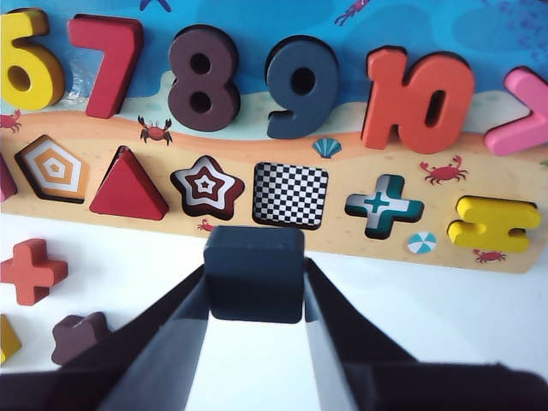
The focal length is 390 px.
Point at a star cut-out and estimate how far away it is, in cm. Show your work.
Position in the image: (210, 192)
Edge pixels: (179, 169), (233, 212)
Size in pixels = sqrt((233 - 179)^2 + (212 - 169)^2) = 69 px
Actual size: about 3.2 cm
Depth = focal length * actual size / size in pixels = 390 * 3.2 / 69 = 18.1 cm
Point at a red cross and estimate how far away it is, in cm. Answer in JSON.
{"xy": [32, 273], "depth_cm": 19.9}
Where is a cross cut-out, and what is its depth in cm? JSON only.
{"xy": [383, 207], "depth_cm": 18.3}
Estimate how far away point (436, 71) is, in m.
0.141
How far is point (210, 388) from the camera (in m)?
0.218
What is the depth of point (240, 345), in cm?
21.2
